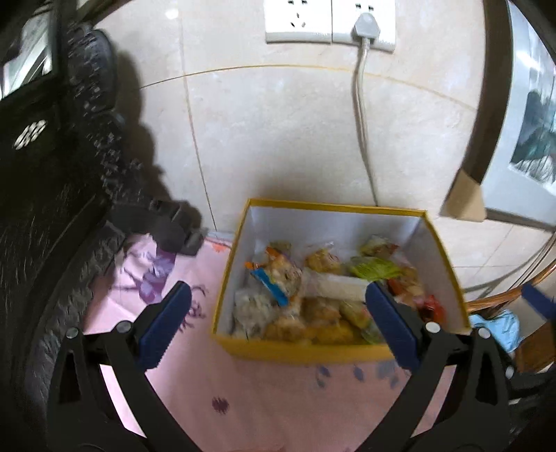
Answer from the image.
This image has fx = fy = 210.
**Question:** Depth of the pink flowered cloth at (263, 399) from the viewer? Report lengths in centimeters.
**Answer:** 21.8 cm.

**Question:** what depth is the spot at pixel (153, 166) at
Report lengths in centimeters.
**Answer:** 36.8 cm.

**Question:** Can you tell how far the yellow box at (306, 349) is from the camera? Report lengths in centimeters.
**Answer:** 18.1 cm.

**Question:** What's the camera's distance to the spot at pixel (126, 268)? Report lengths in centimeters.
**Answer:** 36.5 cm.

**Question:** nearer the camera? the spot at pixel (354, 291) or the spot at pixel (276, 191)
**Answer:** The spot at pixel (354, 291).

